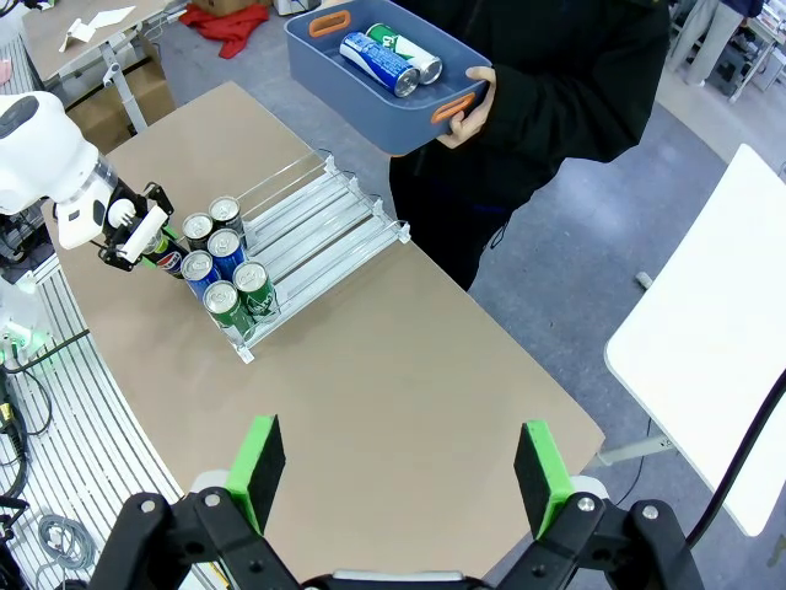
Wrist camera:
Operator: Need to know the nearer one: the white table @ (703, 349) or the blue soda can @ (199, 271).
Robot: blue soda can
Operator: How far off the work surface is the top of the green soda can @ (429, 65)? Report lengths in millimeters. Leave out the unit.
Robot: 331
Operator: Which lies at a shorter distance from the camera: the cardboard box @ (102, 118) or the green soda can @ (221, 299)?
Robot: green soda can
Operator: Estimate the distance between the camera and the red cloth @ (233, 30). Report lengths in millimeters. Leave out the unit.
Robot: 2360
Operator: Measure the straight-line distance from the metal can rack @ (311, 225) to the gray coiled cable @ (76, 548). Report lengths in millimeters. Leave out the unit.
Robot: 840
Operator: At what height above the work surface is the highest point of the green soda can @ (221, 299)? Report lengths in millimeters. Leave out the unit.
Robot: 142
